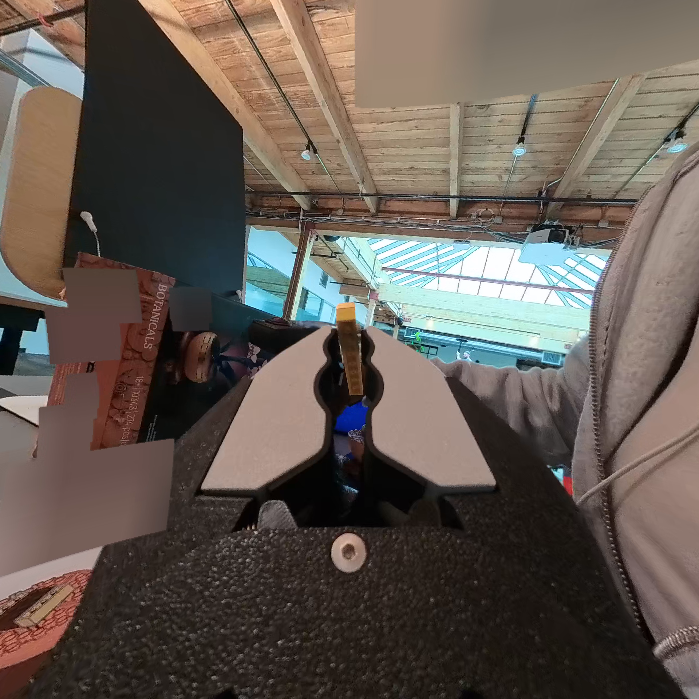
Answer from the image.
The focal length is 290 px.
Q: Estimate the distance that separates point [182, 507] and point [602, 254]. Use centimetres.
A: Roughly 528.4 centimetres.
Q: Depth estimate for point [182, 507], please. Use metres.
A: Roughly 0.061 metres.
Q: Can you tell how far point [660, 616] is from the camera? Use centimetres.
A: Roughly 15.5 centimetres.
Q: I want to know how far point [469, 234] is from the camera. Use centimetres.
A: Roughly 436.9 centimetres.
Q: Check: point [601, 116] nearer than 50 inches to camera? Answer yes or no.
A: No.
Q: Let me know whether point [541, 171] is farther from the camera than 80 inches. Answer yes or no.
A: Yes.
